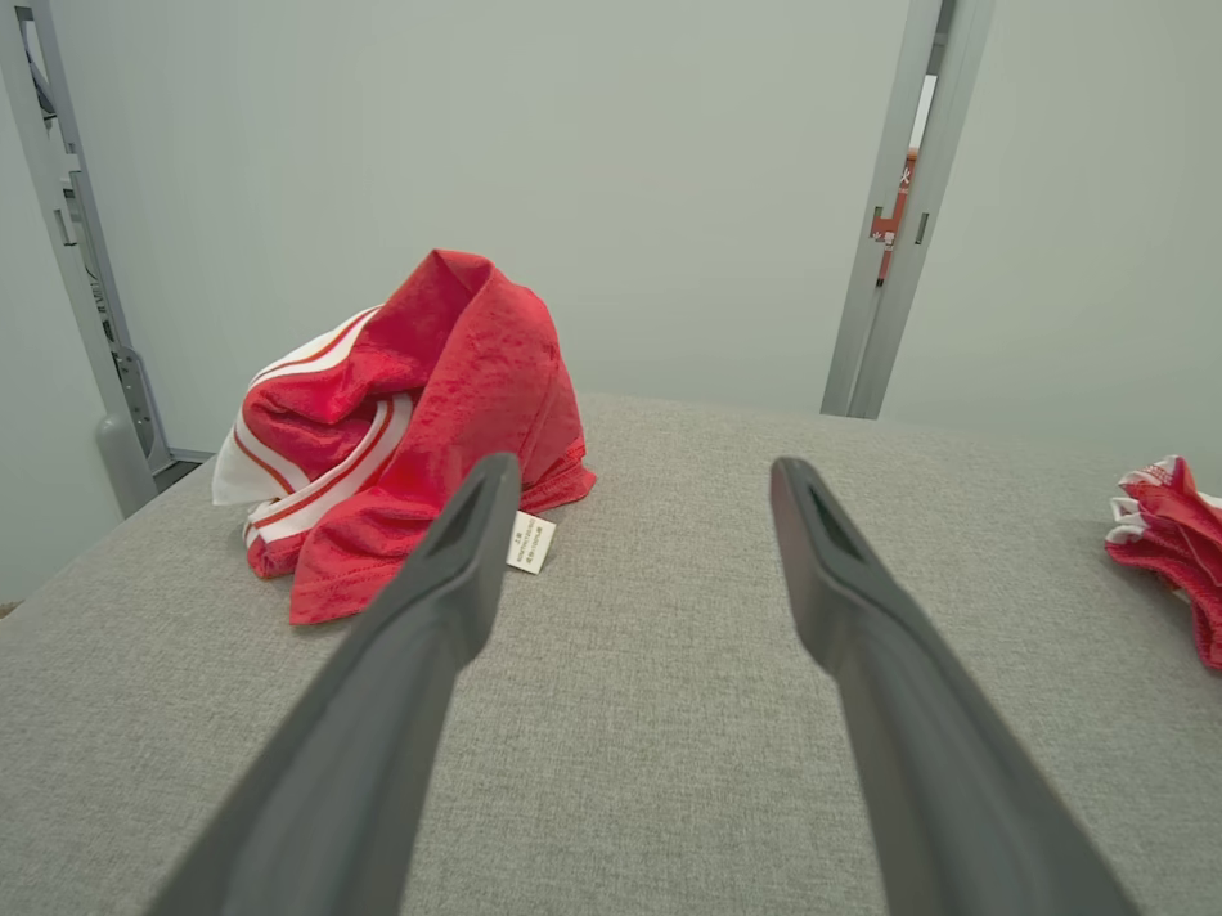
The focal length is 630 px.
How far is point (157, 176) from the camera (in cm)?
76.3
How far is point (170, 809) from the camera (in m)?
0.20
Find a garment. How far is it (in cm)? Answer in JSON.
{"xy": [413, 425], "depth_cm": 28.4}
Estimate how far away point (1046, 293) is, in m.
0.73
